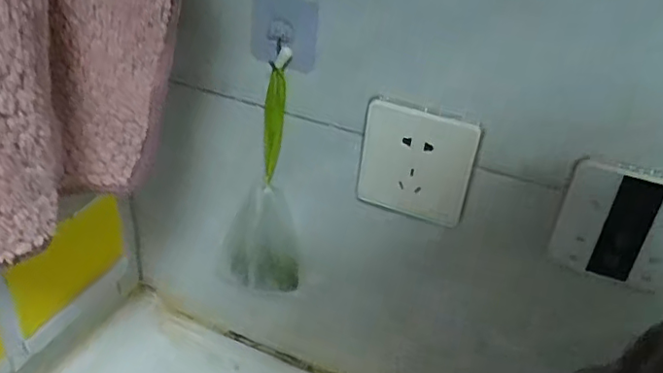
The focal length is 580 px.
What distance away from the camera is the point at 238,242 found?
1.771 ft

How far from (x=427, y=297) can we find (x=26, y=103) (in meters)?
0.396

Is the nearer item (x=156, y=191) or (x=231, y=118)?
(x=231, y=118)

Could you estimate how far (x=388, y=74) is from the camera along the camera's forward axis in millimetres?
445

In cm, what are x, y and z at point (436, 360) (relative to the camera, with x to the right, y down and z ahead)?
(10.5, 17.3, 57.6)

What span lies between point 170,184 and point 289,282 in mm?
160

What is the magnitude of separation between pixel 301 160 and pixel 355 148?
5.2 centimetres

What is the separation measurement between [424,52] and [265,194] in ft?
0.661

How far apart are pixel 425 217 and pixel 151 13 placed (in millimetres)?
280

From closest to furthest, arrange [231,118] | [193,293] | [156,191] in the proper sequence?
[231,118]
[156,191]
[193,293]

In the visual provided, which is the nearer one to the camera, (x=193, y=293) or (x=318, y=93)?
(x=318, y=93)

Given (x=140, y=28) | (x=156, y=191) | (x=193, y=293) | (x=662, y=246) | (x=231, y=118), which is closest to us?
(x=140, y=28)

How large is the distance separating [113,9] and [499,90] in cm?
26.3

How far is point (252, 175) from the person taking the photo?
1.831ft

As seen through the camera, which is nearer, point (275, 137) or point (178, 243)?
point (275, 137)

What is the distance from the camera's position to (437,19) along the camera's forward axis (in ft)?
1.038

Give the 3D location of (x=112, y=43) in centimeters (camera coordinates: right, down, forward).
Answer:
(-10.8, -7.1, 28.6)

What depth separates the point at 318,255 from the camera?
55.4 cm

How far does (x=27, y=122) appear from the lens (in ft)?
0.754

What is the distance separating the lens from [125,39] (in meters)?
0.286

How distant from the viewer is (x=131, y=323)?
2.130ft

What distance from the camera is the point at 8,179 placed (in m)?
0.228

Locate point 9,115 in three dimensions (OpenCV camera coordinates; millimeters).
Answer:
(-123, -27, 221)
